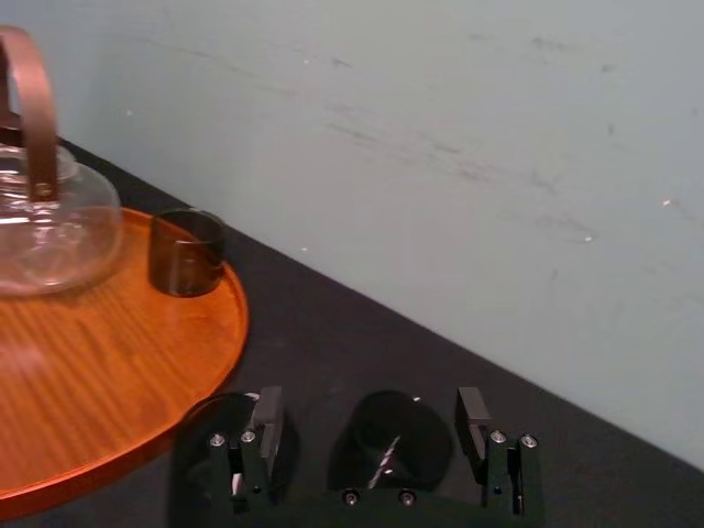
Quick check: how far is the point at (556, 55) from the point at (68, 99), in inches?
24.8 inches.
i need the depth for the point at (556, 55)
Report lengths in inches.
14.0 inches.
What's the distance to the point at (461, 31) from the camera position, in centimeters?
37.8 centimeters.
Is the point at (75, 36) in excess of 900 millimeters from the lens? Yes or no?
No.
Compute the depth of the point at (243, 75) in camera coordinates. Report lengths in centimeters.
48.1 centimeters.
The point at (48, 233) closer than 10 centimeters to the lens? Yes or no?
No.
